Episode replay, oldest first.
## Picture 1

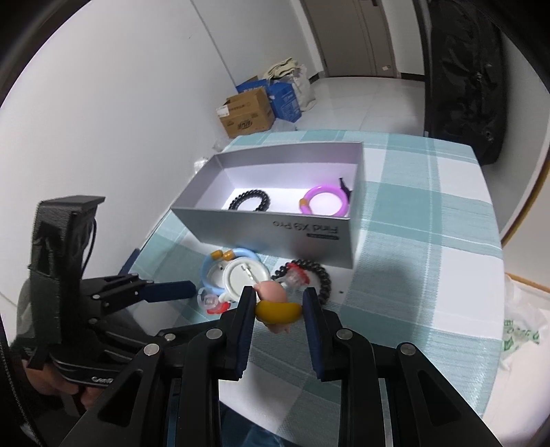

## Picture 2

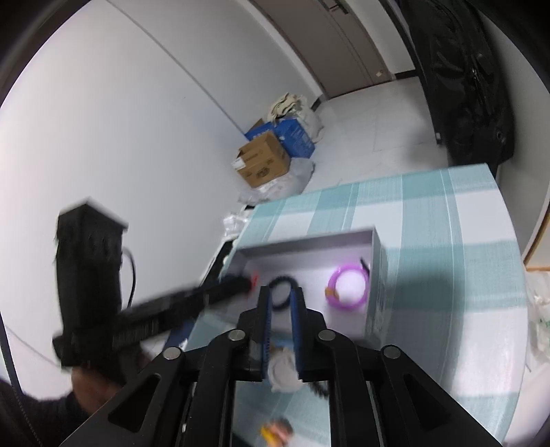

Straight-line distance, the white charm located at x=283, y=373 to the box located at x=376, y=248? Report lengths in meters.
0.147 metres
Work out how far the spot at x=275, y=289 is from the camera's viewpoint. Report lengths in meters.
0.276 metres
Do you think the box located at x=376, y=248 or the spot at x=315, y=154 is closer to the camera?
The box located at x=376, y=248
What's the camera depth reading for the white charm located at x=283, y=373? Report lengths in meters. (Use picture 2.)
0.176 metres
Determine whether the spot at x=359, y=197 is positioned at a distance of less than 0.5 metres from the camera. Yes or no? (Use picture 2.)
Yes
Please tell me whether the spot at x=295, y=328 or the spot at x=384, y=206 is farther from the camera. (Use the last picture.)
The spot at x=384, y=206
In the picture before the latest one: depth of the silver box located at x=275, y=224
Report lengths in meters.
0.155 metres
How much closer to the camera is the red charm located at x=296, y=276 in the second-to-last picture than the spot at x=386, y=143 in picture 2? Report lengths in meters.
0.852 metres
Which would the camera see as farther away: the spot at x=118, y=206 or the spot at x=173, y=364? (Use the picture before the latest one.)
The spot at x=118, y=206
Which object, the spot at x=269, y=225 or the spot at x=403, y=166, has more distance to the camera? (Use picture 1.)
The spot at x=403, y=166
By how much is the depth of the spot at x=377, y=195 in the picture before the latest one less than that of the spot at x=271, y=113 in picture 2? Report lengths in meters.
1.123 metres
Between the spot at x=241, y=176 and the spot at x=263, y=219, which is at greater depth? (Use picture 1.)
The spot at x=241, y=176
